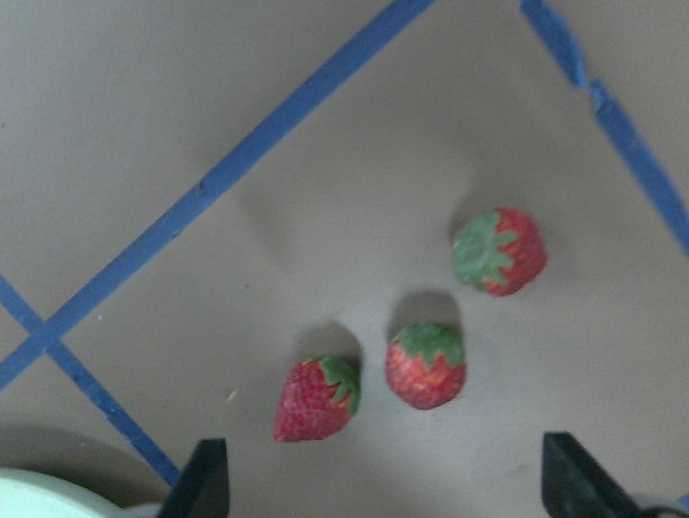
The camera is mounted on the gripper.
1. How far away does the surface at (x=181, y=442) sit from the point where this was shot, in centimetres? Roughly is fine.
24
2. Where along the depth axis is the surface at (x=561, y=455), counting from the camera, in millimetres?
132
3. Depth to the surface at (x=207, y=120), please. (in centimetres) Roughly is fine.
20
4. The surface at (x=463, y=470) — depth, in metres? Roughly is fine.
0.23
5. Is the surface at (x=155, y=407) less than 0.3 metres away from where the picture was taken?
Yes.
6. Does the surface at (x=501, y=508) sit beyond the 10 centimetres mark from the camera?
Yes.
